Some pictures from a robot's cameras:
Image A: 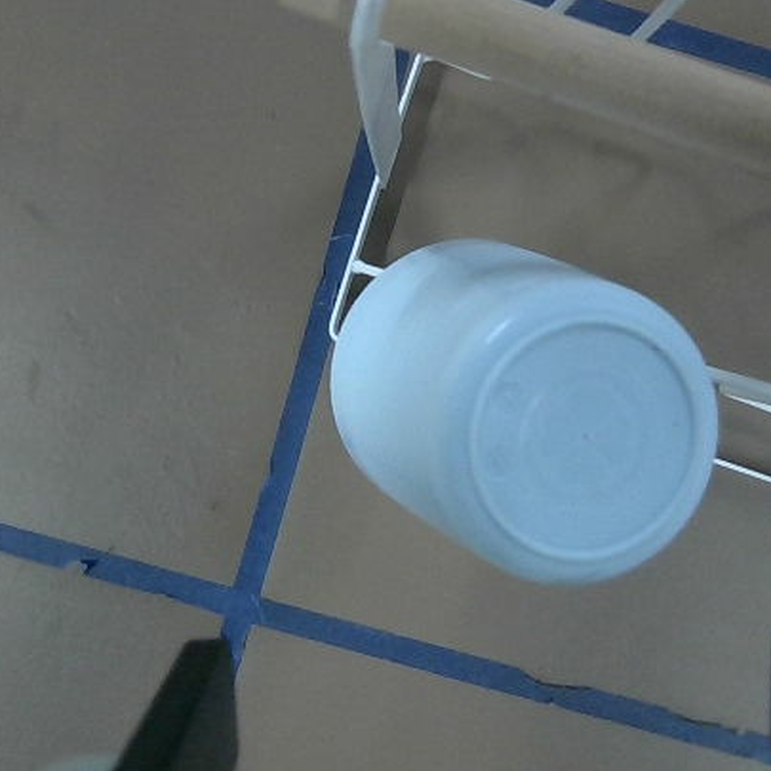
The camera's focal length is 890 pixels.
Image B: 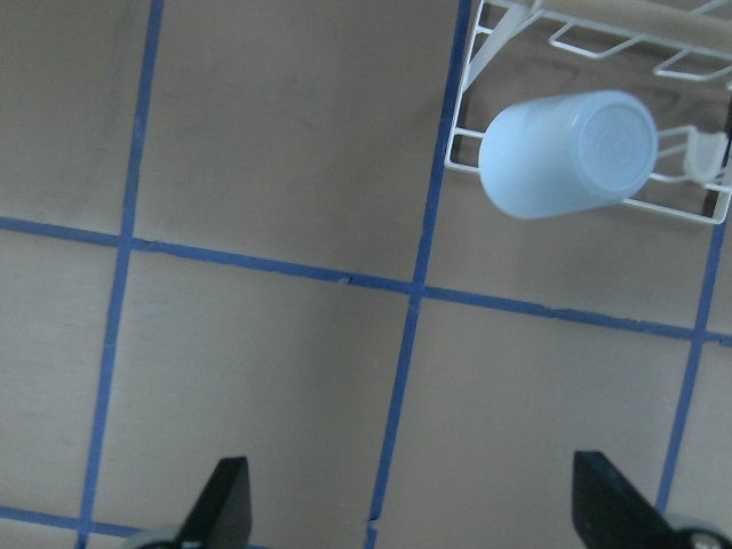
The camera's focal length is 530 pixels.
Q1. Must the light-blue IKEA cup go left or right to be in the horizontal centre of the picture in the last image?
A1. Left

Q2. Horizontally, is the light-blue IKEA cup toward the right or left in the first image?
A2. Right

